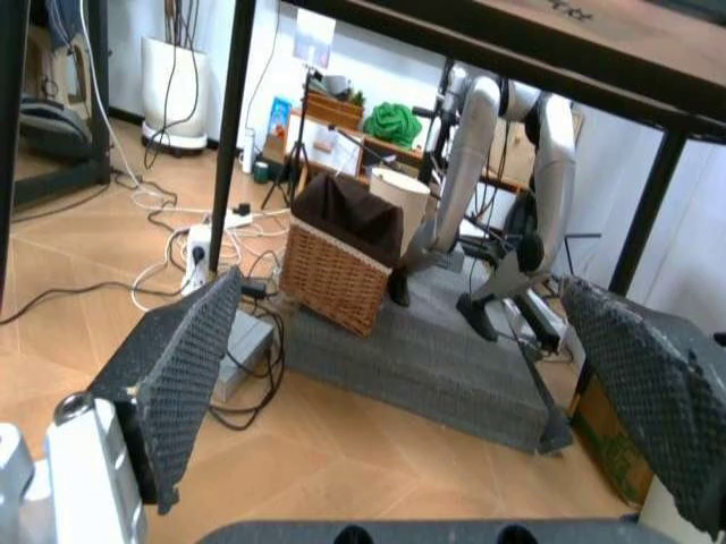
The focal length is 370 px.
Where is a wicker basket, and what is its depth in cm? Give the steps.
Position in the image: (336, 280)
Opposite edges: (285, 252), (379, 304)
Span in the image = √((379 - 285)² + (304 - 252)²) = 107 px
Actual span ≈ 28.9 cm
Depth = focal length × actual span / span in the image = 370 × 28.9 / 107 = 99.9 cm
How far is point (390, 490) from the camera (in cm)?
85.6
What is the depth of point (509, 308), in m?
1.639
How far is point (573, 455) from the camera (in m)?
1.116
